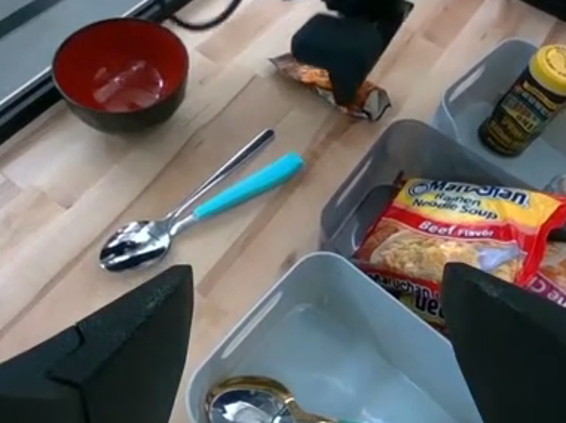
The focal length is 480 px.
If the photo is revealed on screen with an upward wipe, which of the yellow-lidded jar or the ramen pack shows up first?
The ramen pack.
From the camera's perspective, if the gripper moves sideways to knock the yellow-lidded jar aside, is the gripper side closest to the yellow-lidded jar its left or right?
Right.
